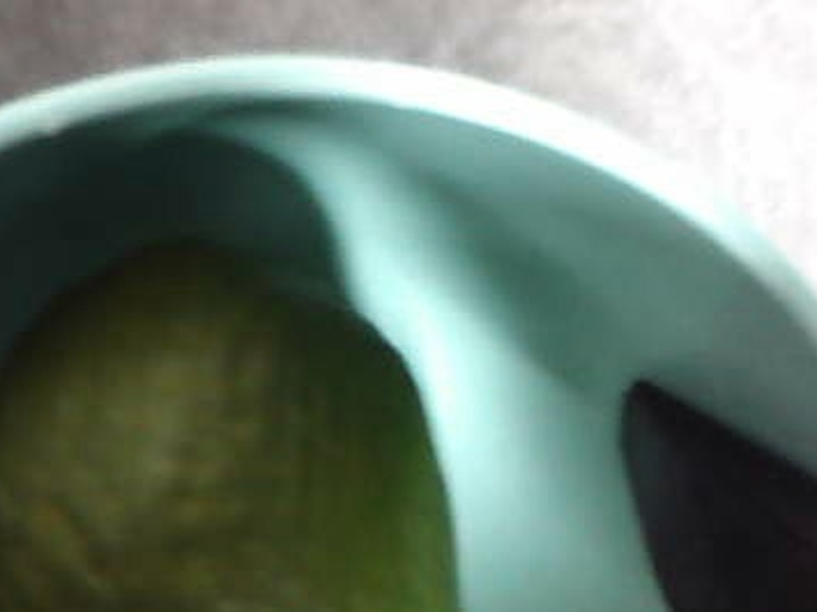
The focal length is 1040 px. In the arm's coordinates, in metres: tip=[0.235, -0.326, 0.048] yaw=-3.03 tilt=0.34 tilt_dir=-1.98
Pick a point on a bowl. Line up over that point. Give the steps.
Bowl: at (551, 212)
Going straight down, the gripper lands at: (297, 417)
Offset right in the image ≈ 0.031 m
Offset up in the image ≈ 0.023 m
Image right, in the arm's axes = (cos(yaw), sin(yaw)) = (cos(-3.03), sin(-3.03)) = (-0.994, -0.111)
Image up, in the arm's axes = (-sin(yaw), cos(yaw)) = (0.111, -0.994)
Move = offset right * image right + offset up * image up = 0.031 * (-0.994, -0.111) + 0.023 * (0.111, -0.994) = (-0.028, -0.026) m
Goal = tip + move = (0.235, -0.326) + (-0.028, -0.026) = (0.207, -0.352) m
Length of the move = sqrt((-0.028)^2 + (-0.026)^2) = 0.038 m
Already lined up (within 0.02 m)? 0.038 >= 0.02, so no
